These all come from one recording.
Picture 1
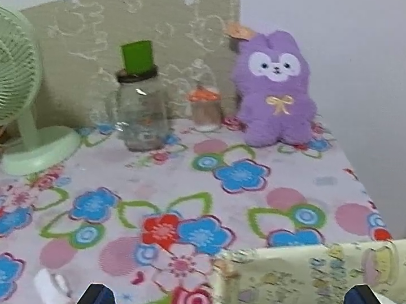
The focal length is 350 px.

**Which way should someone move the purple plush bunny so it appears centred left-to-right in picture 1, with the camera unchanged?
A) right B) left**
B)

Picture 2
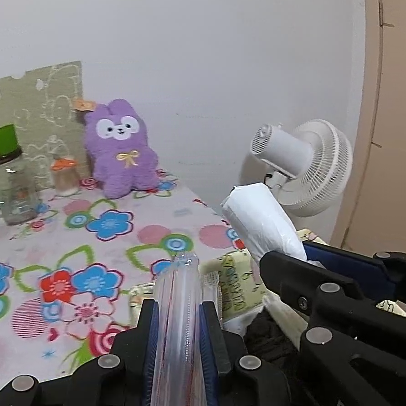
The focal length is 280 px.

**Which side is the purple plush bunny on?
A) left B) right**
A)

